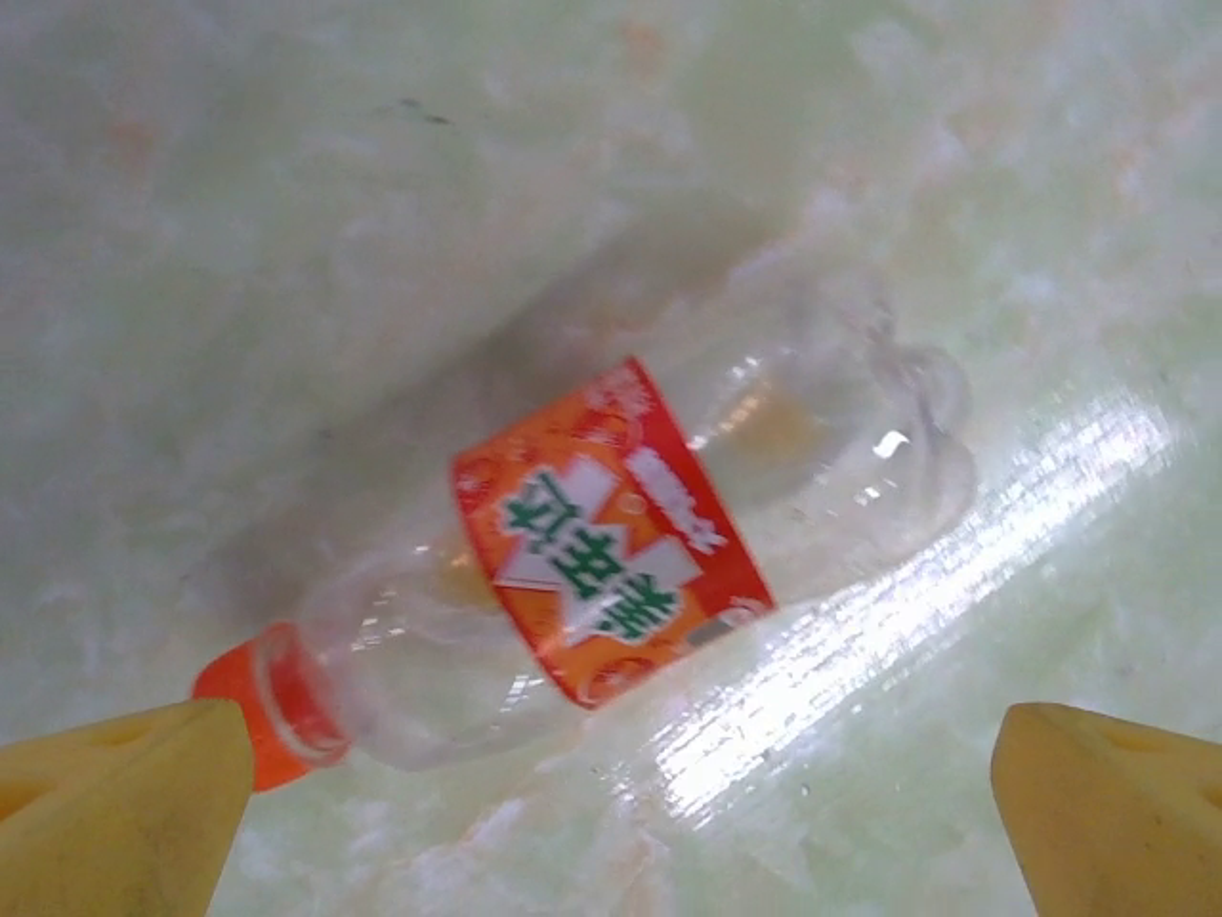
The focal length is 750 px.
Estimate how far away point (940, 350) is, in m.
0.179
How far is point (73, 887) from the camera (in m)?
0.064
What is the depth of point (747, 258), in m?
0.177
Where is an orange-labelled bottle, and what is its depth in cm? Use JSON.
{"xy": [611, 553], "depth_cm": 12.5}
